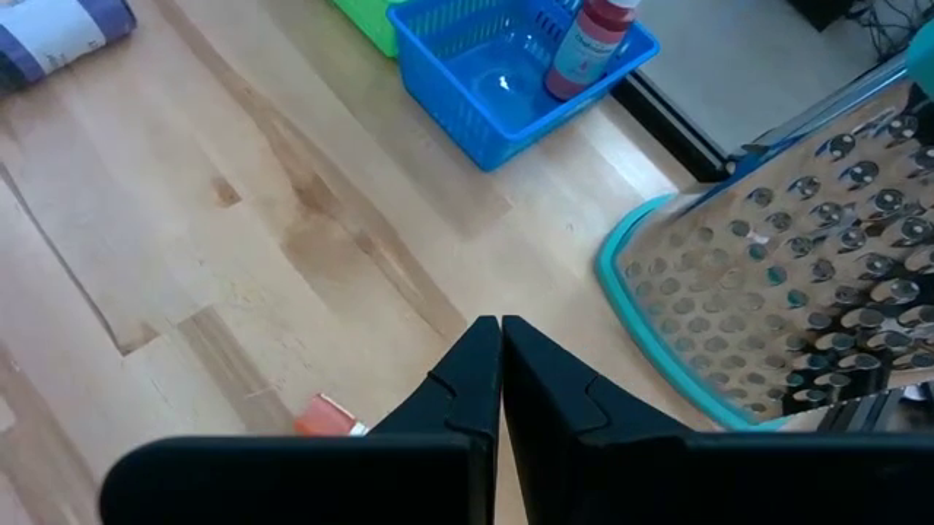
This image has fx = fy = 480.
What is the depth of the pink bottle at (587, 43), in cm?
30.7
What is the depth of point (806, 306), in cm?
20.4
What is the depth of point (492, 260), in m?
0.29
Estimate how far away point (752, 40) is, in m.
1.94
